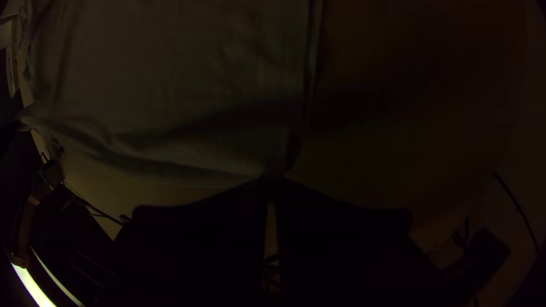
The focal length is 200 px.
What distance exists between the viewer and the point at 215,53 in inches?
4.71

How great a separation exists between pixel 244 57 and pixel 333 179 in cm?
12.0

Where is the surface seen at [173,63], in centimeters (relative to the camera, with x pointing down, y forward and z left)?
(-4.9, 12.6, 7.3)

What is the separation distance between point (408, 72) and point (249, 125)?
115 millimetres

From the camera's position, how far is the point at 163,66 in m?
0.13

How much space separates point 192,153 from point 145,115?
0.07 m

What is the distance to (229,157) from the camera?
132 mm

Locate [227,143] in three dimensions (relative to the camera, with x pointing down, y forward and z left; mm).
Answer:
(9, 127, 30)

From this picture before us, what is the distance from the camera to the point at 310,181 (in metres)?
0.16

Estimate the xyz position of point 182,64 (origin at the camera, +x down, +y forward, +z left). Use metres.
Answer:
(-0.047, 0.126, 0.065)

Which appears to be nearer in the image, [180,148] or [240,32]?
[240,32]

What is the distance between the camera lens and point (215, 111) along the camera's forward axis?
0.434 ft

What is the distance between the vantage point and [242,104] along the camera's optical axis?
127 millimetres

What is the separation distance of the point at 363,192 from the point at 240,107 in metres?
0.13

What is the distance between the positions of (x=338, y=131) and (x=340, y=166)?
0.03m

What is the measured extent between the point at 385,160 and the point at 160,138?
0.18m

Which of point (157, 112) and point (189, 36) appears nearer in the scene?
point (189, 36)

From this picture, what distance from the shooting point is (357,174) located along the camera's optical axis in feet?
0.50

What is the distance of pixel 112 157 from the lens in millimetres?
155

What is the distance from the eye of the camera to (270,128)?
0.12 meters

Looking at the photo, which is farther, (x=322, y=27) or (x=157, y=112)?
(x=157, y=112)
